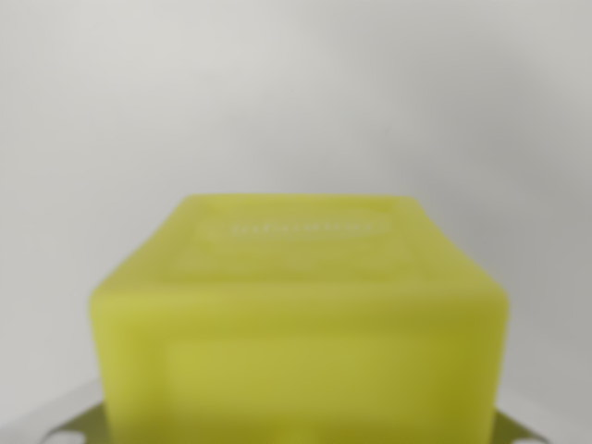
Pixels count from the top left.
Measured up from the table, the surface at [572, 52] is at 0.0 inches.
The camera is 13.7 inches above the table.
